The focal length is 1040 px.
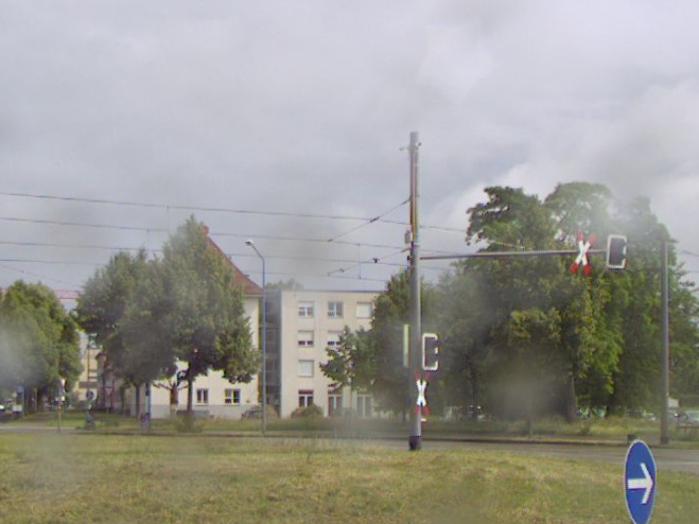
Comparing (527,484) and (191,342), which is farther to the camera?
(191,342)

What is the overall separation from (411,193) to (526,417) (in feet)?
110

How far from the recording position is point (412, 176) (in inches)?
1193

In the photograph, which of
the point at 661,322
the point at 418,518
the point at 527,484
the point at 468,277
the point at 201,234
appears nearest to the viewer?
the point at 418,518

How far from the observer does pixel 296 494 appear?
1127cm

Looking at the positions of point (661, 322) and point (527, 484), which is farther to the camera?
point (661, 322)

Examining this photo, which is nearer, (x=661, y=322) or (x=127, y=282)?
(x=127, y=282)

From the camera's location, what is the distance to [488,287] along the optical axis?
2134 inches

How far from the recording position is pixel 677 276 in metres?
71.3

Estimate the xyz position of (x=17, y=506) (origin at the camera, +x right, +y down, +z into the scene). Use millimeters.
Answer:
(-3047, 2150, 9169)

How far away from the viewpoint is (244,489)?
11.3 m

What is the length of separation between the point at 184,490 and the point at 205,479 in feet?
5.49

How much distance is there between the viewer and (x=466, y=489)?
1282 cm

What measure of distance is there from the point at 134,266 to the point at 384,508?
2464 inches

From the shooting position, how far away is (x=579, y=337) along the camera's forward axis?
52.4m

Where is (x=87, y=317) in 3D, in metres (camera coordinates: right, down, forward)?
(-17.73, 3.53, 69.25)

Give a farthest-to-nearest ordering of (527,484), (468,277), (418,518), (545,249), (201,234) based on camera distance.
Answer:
1. (201,234)
2. (468,277)
3. (545,249)
4. (527,484)
5. (418,518)

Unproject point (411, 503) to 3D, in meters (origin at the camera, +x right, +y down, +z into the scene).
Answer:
(0.64, 2.46, 11.07)

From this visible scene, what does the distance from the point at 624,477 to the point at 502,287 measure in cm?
4542

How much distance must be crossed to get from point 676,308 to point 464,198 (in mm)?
17610

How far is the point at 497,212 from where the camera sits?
2382 inches

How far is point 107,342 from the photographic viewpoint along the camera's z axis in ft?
228

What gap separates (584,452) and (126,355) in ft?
142
